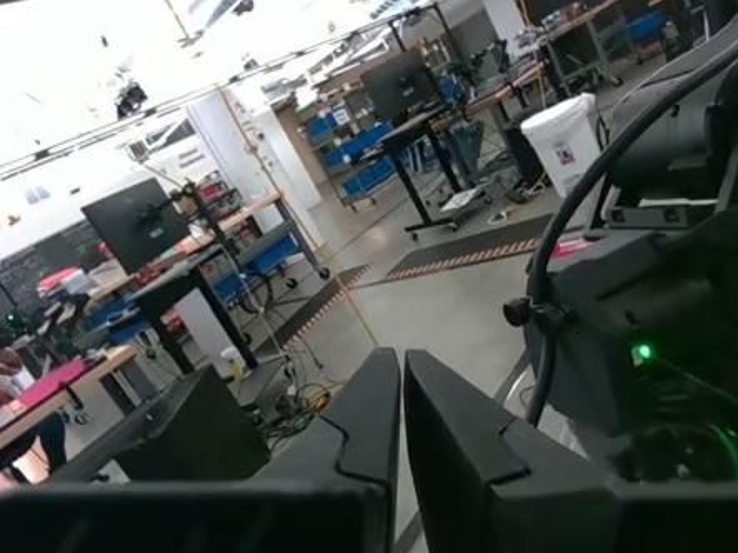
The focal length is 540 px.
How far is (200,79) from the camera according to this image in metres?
5.21

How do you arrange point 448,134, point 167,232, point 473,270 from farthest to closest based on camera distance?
point 448,134 → point 473,270 → point 167,232

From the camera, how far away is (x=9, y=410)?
7.688 ft

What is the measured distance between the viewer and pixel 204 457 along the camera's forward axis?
2.18 m

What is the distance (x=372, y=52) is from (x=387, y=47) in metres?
0.17

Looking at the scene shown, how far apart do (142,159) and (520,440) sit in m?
5.75

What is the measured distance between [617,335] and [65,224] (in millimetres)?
5535

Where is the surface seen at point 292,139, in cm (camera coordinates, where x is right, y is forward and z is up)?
(-82.0, 571.3, 146.2)

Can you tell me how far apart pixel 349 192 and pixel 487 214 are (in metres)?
1.96

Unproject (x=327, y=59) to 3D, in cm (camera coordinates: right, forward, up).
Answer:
(-43.6, 556.3, 225.3)

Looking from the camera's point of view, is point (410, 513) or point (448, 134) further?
point (448, 134)

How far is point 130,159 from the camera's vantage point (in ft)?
17.04

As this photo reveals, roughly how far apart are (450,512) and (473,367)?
8.111 ft

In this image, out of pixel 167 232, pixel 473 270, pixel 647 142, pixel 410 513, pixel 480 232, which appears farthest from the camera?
pixel 480 232

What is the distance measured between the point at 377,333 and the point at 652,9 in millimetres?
4627

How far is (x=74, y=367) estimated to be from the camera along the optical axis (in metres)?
2.46

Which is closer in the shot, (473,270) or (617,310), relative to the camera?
(617,310)

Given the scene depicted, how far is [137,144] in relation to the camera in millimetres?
5225

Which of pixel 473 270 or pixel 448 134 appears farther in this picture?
pixel 448 134

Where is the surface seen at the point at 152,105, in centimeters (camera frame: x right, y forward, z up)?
(-208.9, 510.5, 164.6)

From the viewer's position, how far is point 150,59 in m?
5.04

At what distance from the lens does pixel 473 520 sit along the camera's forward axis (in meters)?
0.07

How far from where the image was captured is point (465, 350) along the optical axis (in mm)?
2651
